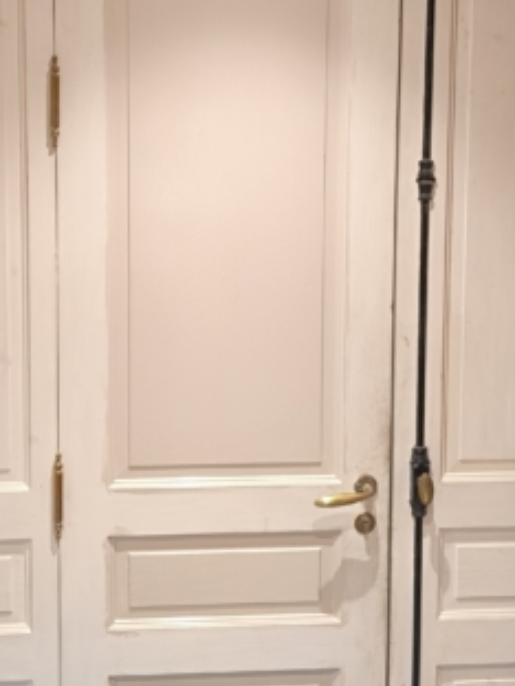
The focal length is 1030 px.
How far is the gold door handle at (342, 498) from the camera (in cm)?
211.5
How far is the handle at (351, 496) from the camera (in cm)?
211.5
